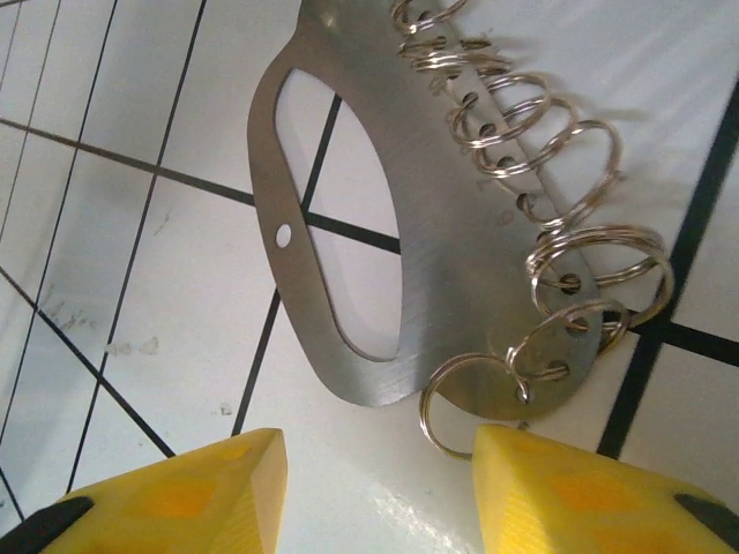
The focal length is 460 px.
What depth would a depth sensor at the camera report for the spot at pixel (707,421)?
3.1 in
What depth would a depth sensor at the camera report for the spot at pixel (446,241)?
4.4 in
What depth would a depth sensor at the camera report for the spot at pixel (666,30)?
3.5 in
What depth would a depth sensor at the camera report for the spot at pixel (565,292)?
3.7 in
What depth would a depth sensor at the camera report for the spot at pixel (308,366)?
5.3 in
